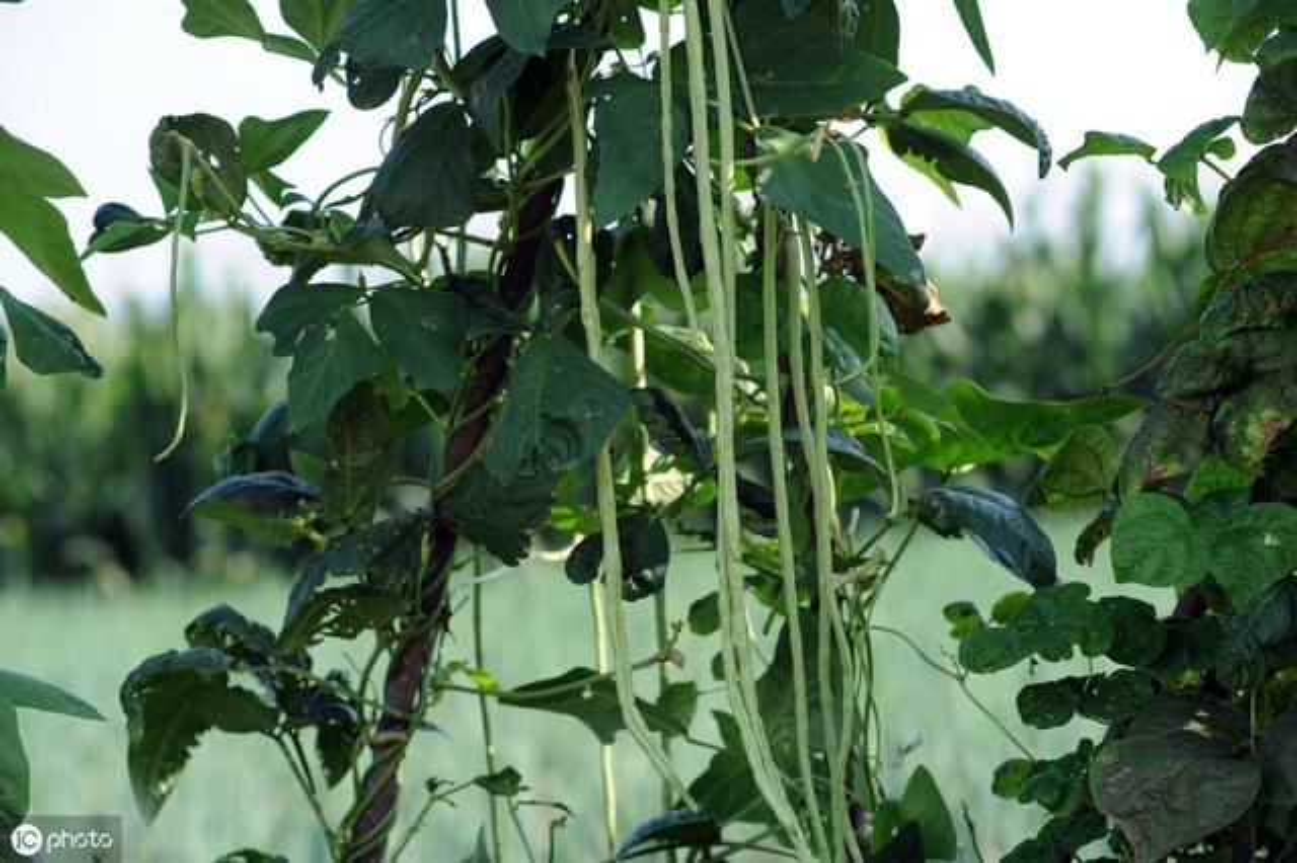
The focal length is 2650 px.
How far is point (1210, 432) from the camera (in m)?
1.693
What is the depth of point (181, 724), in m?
1.979
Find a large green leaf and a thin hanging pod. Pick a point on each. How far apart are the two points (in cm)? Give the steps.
Large green leaf: pixel (588, 703), depth ≈ 191.6 cm
Thin hanging pod: pixel (604, 458), depth ≈ 161.8 cm
Gap in the image plane ≈ 18.1 cm
Depth gap = 191.6 − 161.8 = 29.8 cm
Straight-line distance = √(gap in the image plane² + depth gap²) = √(18.1² + 29.8²) = 34.9 cm
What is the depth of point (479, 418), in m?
1.872
